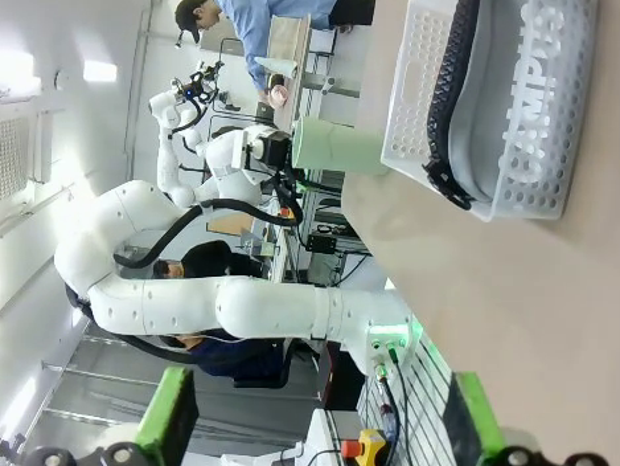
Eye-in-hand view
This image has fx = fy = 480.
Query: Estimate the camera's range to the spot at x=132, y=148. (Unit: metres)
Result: Around 5.324 metres
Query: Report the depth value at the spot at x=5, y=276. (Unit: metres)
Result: Around 2.641 metres
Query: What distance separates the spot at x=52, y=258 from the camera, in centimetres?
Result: Around 346.6 centimetres
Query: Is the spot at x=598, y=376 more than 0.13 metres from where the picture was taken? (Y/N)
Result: Y
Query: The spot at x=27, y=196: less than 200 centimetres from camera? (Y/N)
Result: N
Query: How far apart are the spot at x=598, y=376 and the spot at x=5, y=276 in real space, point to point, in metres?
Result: Around 3.204 metres
